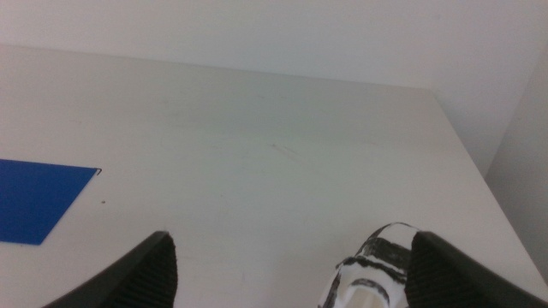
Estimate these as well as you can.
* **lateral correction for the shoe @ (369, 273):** right
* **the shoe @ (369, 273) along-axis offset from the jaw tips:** 0.071 metres
